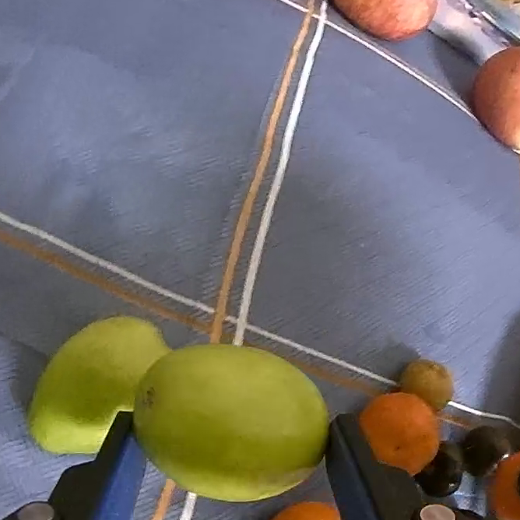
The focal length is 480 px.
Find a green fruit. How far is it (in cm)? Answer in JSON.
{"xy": [232, 423], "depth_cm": 10.0}
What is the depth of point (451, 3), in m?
0.32
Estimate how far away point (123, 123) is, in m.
0.20
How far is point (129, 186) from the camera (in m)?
0.20
